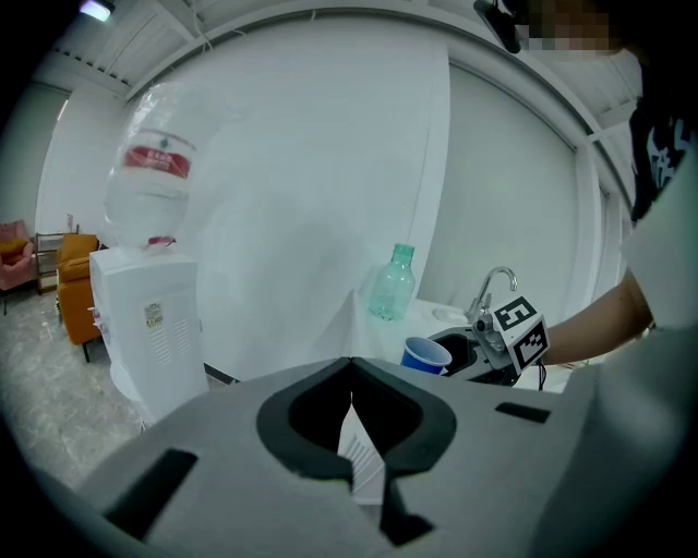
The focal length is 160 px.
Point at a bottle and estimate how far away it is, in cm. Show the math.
Pixel: (394, 286)
Opposite edges: (377, 276), (414, 287)
Apparent span = √((414 - 377)² + (287 - 276)²) = 39 px
Real span ≈ 12.3 cm
Depth = focal length × real span / apparent span = 160 × 12.3 / 39 = 50.5 cm
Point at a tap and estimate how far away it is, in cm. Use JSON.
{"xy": [481, 303], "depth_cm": 57.3}
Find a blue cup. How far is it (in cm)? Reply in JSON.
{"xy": [422, 351], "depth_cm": 23.4}
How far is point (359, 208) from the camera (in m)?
0.603
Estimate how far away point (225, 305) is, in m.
0.713
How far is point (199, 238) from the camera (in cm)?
66.2
